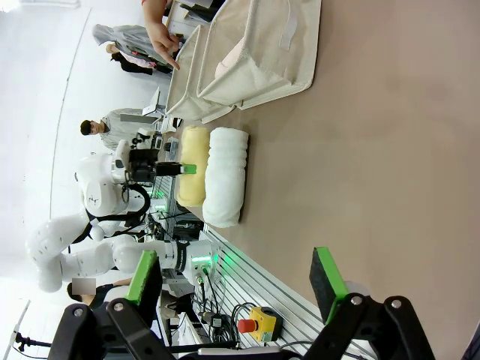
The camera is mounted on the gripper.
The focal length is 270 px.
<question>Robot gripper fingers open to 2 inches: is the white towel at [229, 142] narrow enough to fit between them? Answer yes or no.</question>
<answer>No.</answer>
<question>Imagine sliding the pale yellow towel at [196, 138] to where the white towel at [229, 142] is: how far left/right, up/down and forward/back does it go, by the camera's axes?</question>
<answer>3.7 inches right, 1.4 inches down and 5.8 inches back.</answer>
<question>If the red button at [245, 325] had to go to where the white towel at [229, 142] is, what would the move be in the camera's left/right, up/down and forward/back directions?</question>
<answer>1.4 inches left, 17.2 inches up and 2.6 inches back.</answer>
